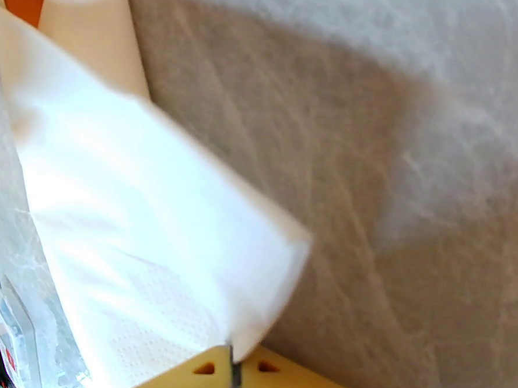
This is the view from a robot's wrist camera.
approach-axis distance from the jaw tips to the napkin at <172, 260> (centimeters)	1.1
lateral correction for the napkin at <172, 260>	left
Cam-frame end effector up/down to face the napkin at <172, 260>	up
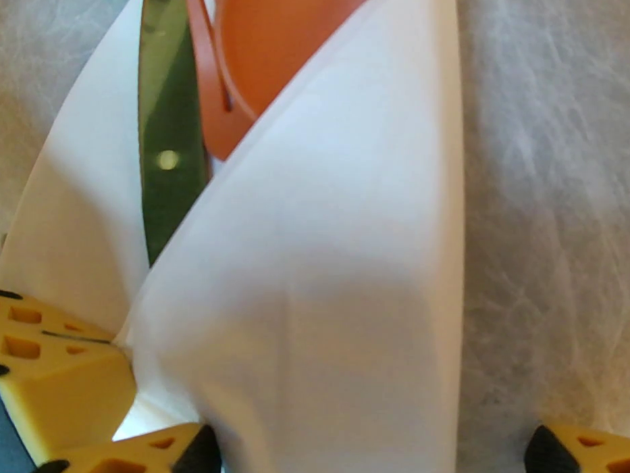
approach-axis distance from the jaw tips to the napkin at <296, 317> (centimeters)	0.6
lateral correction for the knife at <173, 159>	left
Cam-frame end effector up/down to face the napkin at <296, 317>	up
